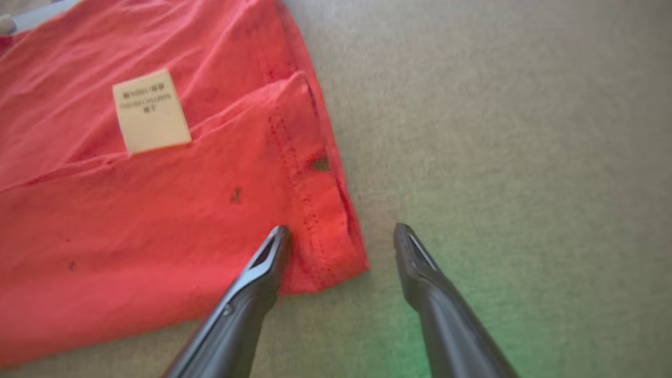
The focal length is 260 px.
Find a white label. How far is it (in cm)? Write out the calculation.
Position in the image: (151, 112)
Endpoints: (138, 77), (160, 147)
Span in the image = sqrt((160 - 138)^2 + (147 - 77)^2) = 73 px
True span ≈ 3.2 cm
Depth = focal length * true span / span in the image = 260 * 3.2 / 73 = 11.4 cm
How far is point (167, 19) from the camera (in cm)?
16.2
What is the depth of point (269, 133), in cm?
10.7
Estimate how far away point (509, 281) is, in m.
0.100
